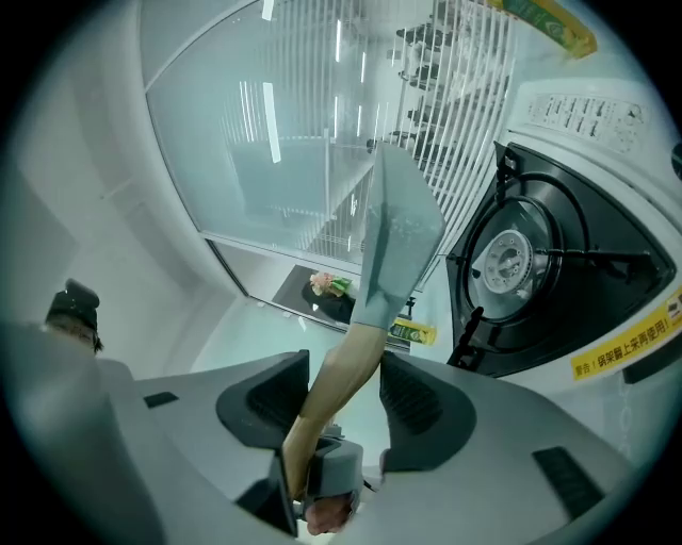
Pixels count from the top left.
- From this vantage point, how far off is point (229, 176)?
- 573 mm.
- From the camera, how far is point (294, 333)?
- 1566 mm.
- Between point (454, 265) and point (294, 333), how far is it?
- 1618 mm.
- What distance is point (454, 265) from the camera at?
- 231 mm.
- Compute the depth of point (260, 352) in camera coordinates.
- 1420 mm.
